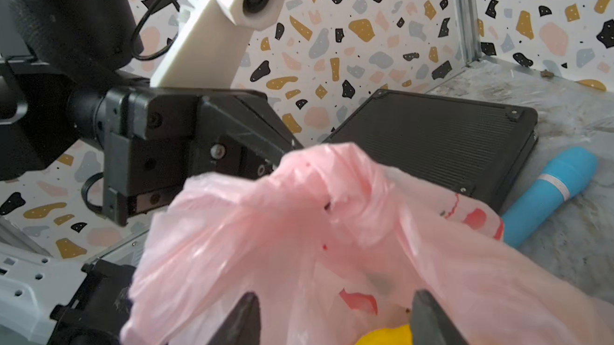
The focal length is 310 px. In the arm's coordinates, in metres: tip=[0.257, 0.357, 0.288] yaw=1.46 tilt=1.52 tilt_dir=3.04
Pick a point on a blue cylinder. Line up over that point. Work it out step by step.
Blue cylinder: pixel (568, 172)
Where the gripper would land: below the picture
Gap right in the picture ≈ 0.219 m
Gap up in the picture ≈ 0.243 m
Picture right, in the arm's axes = (cos(yaw), sin(yaw)) = (cos(1.46), sin(1.46)) = (0.111, 0.994)
Picture up, in the arm's axes = (-sin(yaw), cos(yaw)) = (-0.994, 0.111)
Move = gap right * picture right + gap up * picture up = 0.219 * (0.111, 0.994) + 0.243 * (-0.994, 0.111) = (-0.217, 0.245) m
Goal = tip + move = (0.257, 0.357) + (-0.217, 0.245) = (0.040, 0.602) m
Length of the move = sqrt((-0.217)^2 + 0.245^2) = 0.327 m
Already lined up (within 0.02 m)? 0.327 >= 0.02, so no
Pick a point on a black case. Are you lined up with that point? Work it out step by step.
Black case: pixel (462, 144)
Where the gripper would land: below the picture
Gap right in the picture ≈ 0.121 m
Gap up in the picture ≈ 0.314 m
Picture right, in the arm's axes = (cos(yaw), sin(yaw)) = (cos(1.46), sin(1.46)) = (0.111, 0.994)
Picture up, in the arm's axes = (-sin(yaw), cos(yaw)) = (-0.994, 0.111)
Move = gap right * picture right + gap up * picture up = 0.121 * (0.111, 0.994) + 0.314 * (-0.994, 0.111) = (-0.299, 0.155) m
Goal = tip + move = (0.257, 0.357) + (-0.299, 0.155) = (-0.042, 0.512) m
Length of the move = sqrt((-0.299)^2 + 0.155^2) = 0.337 m
Lined up (within 0.02 m)? 0.337 >= 0.02, so no
